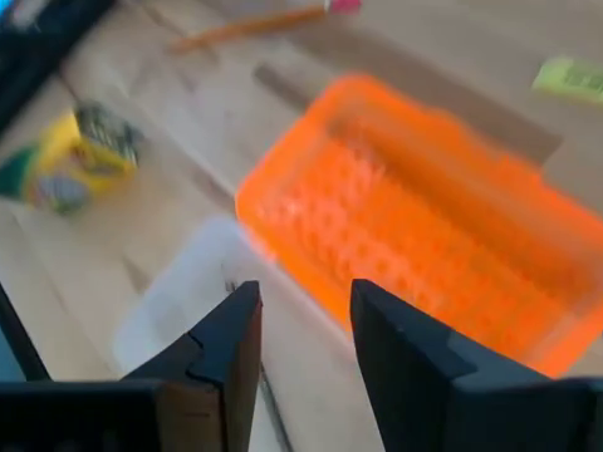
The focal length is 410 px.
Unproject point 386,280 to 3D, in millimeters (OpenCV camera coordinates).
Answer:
(57, 37, 282)

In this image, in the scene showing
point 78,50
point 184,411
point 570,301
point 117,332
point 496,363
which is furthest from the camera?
point 78,50

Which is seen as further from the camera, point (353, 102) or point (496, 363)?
point (353, 102)

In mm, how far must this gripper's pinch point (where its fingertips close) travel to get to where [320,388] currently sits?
190

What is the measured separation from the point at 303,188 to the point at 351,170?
1.53 inches

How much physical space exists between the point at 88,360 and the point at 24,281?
0.122 metres

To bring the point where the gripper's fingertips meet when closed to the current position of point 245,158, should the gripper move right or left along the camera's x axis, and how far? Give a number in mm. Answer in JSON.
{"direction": "left", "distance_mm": 51}

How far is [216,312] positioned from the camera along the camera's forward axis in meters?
0.083

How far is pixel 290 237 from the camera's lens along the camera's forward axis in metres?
0.310

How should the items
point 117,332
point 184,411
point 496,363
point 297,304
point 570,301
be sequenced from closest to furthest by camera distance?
1. point 184,411
2. point 496,363
3. point 570,301
4. point 297,304
5. point 117,332

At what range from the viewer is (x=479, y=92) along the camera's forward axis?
303 mm

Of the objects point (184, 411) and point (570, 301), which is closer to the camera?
point (184, 411)

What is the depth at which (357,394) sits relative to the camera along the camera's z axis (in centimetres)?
26.9

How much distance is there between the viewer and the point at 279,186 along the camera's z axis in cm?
31.3

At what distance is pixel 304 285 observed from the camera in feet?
0.945

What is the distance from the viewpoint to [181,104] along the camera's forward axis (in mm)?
386

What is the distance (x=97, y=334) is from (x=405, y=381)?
13.33 inches

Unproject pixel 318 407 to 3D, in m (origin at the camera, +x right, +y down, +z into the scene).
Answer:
(0.011, 0.122, 0.273)

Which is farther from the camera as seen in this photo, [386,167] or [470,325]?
[386,167]

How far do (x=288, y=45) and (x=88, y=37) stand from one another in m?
0.262

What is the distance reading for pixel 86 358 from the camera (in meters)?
0.338

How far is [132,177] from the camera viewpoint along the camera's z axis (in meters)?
0.380

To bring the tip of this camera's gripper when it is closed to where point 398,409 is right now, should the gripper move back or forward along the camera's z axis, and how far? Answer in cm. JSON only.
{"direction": "back", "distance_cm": 3.3}

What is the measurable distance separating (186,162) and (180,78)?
96mm

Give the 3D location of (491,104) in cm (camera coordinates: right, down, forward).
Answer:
(13.4, -8.6, 29.8)

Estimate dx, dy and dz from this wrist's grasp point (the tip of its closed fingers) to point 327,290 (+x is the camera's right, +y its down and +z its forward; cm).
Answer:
(1.5, 2.7, 18.0)

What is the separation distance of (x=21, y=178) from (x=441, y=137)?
1.103ft
